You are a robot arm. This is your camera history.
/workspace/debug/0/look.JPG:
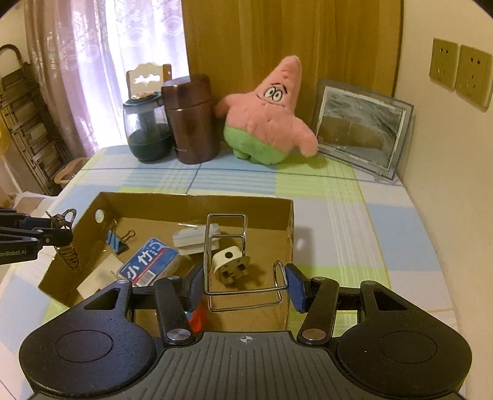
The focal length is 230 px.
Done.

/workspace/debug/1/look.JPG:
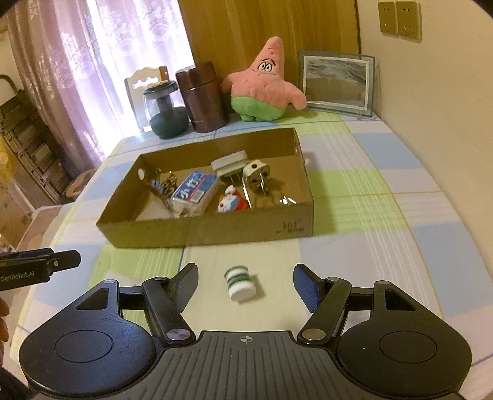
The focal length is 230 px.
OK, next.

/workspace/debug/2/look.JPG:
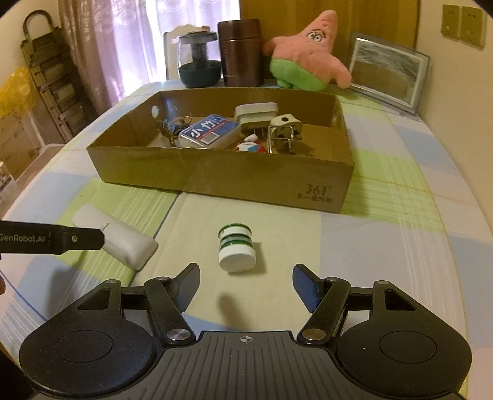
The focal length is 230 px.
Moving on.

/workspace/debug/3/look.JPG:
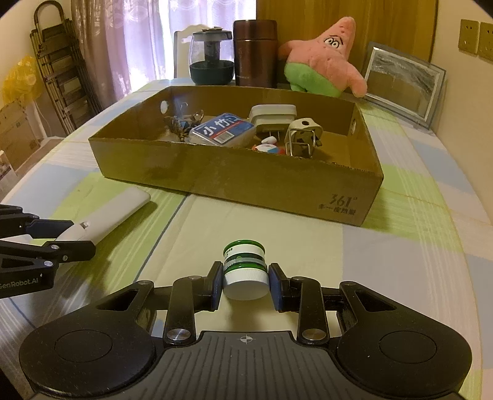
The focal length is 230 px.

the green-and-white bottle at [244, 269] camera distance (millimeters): 126
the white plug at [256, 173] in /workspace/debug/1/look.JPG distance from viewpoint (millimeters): 371
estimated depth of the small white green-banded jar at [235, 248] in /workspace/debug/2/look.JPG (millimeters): 186
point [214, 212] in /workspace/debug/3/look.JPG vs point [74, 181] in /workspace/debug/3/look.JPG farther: point [74, 181] in /workspace/debug/3/look.JPG
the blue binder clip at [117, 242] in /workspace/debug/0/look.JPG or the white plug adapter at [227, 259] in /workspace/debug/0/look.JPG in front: white plug adapter
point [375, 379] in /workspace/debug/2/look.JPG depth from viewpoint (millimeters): 36
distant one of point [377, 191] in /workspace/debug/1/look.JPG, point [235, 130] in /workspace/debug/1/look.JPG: point [235, 130] in /workspace/debug/1/look.JPG
